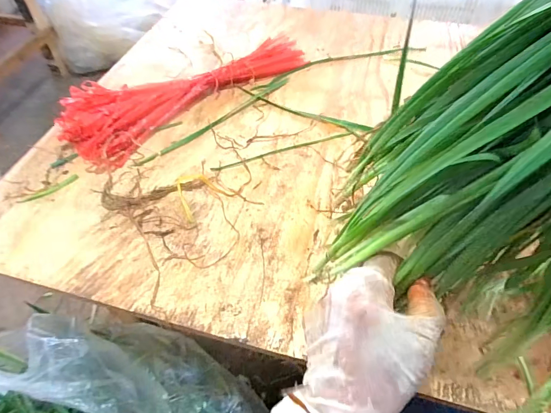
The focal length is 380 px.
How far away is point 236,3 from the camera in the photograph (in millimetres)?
703

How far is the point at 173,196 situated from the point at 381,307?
0.270 meters

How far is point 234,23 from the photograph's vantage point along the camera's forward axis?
0.646m

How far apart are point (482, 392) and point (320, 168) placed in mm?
258

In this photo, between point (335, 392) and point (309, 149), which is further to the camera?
point (309, 149)

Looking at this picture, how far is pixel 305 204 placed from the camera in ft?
1.321

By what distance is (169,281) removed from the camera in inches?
13.79

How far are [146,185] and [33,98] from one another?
48.01 inches

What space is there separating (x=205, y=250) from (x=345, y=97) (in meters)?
0.293

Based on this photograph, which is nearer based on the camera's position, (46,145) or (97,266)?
(97,266)

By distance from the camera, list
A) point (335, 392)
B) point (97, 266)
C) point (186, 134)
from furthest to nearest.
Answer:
1. point (186, 134)
2. point (97, 266)
3. point (335, 392)

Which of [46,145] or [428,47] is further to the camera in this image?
[428,47]

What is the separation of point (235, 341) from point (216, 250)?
92mm

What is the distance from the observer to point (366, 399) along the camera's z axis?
20.0cm

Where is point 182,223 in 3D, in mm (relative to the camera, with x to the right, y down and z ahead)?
(-96, 17, 389)

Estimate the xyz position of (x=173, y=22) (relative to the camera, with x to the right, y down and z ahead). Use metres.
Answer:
(-0.179, -0.325, 0.664)

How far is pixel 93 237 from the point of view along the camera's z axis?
38.2cm

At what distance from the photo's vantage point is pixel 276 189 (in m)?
0.418

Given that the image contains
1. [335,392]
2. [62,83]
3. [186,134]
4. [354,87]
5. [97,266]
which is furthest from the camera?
[62,83]

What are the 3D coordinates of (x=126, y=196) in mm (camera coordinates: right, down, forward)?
(-159, -11, 404)

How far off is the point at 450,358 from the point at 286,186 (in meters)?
0.226

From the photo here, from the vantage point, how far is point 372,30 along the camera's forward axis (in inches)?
24.84

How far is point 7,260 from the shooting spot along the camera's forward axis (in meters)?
0.364
